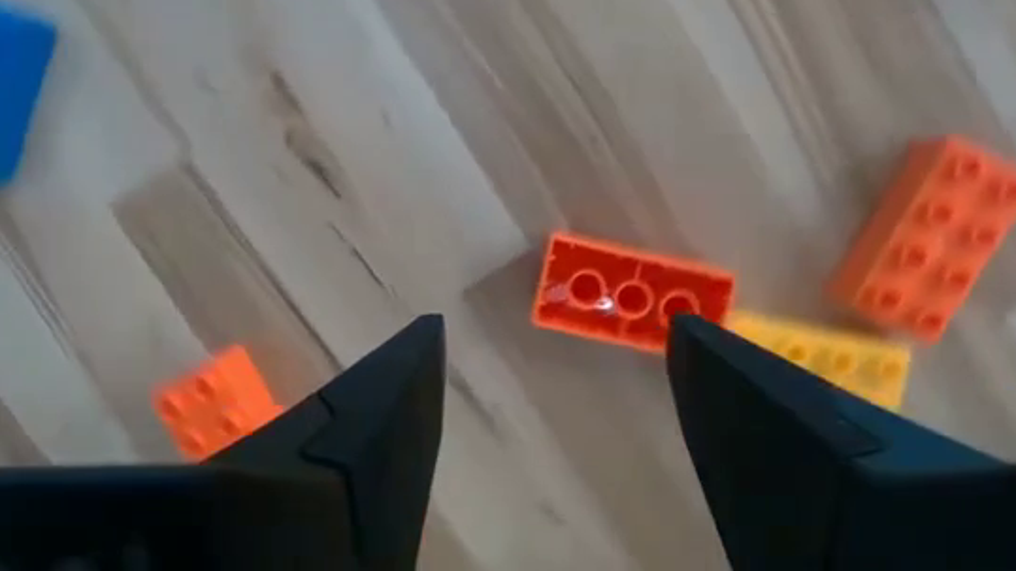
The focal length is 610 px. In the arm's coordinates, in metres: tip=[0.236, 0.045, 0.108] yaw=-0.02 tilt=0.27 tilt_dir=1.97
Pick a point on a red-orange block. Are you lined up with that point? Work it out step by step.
Red-orange block: at (632, 293)
Where the gripper would land: (569, 255)
Error right in the picture ≈ 0.022 m
Error up in the picture ≈ -0.013 m
Picture right, in the arm's axes = (cos(yaw), sin(yaw)) = (cos(-0.02), sin(-0.02)) = (1.000, -0.020)
Picture up, in the arm's axes = (-sin(yaw), cos(yaw)) = (0.020, 1.000)
Move = error right × picture right + error up × picture up = 0.022 × (1.000, -0.020) + (-0.013) × (0.020, 1.000) = (0.022, -0.013) m
Target = tip + move = (0.236, 0.045) + (0.022, -0.013) = (0.258, 0.032) m
Distance to move = √(0.022² + (-0.013)²) = 0.026 m
Lined up (within 0.02 m)? 0.026 ≥ 0.02, so no
